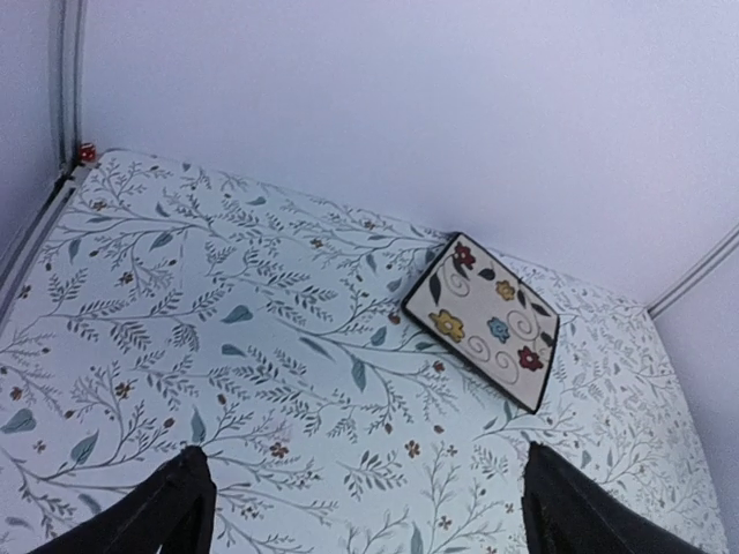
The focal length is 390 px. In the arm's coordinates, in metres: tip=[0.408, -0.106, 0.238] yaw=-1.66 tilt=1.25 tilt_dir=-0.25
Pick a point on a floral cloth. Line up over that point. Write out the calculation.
Floral cloth: pixel (211, 311)
Where the gripper would land: (238, 531)
Offset right in the image ≈ -0.058 m
Offset up in the image ≈ 0.192 m
Image right, in the arm's axes = (cos(yaw), sin(yaw)) = (cos(-1.66), sin(-1.66)) = (-0.089, -0.996)
Image up, in the arm's axes = (-sin(yaw), cos(yaw)) = (0.996, -0.089)
Move = offset right × image right + offset up × image up = -0.058 × (-0.089, -0.996) + 0.192 × (0.996, -0.089) = (0.196, 0.041) m
Goal = tip + move = (0.408, -0.106) + (0.196, 0.041) = (0.604, -0.065) m
Length of the move = √(0.196² + 0.041²) = 0.200 m
Lined up before moving (within 0.02 m)? 0.200 ≥ 0.02, so no
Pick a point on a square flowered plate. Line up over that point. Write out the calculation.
Square flowered plate: pixel (468, 299)
Where the gripper would land: (238, 531)
Offset right in the image ≈ 0.241 m
Offset up in the image ≈ 0.296 m
Image right, in the arm's axes = (cos(yaw), sin(yaw)) = (cos(-1.66), sin(-1.66)) = (-0.089, -0.996)
Image up, in the arm's axes = (-sin(yaw), cos(yaw)) = (0.996, -0.089)
Move = offset right × image right + offset up × image up = 0.241 × (-0.089, -0.996) + 0.296 × (0.996, -0.089) = (0.273, -0.266) m
Goal = tip + move = (0.408, -0.106) + (0.273, -0.266) = (0.681, -0.372) m
Length of the move = √(0.273² + (-0.266)²) = 0.381 m
Lined up before moving (within 0.02 m)? 0.381 ≥ 0.02, so no
